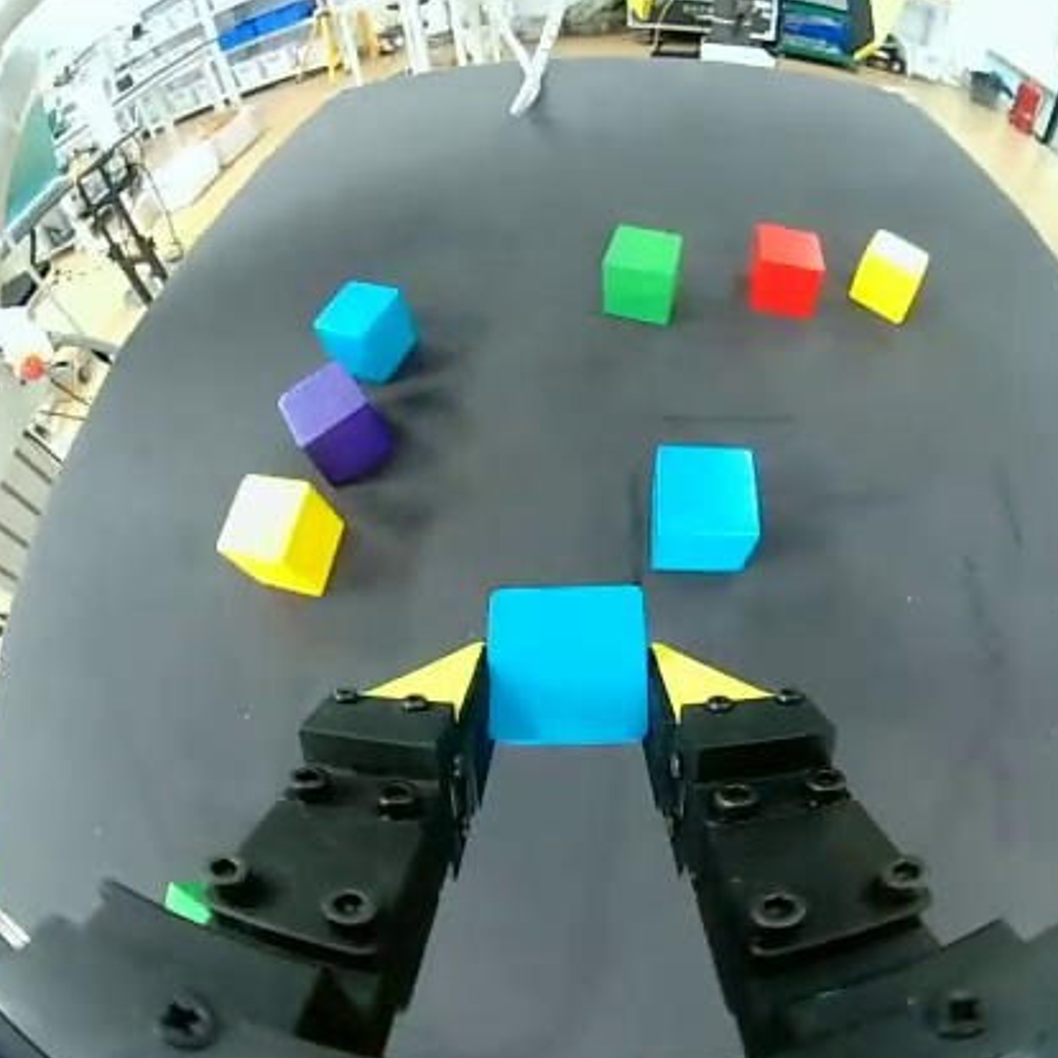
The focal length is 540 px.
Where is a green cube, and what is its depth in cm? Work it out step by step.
Location: (641, 258)
Edge pixels: (602, 268), (677, 281)
Size in pixels = √((677 − 602)² + (281 − 268)²) = 76 px
True size ≈ 3.2 cm
Depth = focal length × true size ÷ size in pixels = 540 × 3.2 ÷ 76 = 22.7 cm
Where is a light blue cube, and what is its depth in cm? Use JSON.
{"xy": [370, 332], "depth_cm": 20.4}
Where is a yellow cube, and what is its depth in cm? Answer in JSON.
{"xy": [284, 531], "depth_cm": 15.1}
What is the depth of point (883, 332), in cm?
23.1
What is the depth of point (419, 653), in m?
0.16
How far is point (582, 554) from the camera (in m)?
0.18
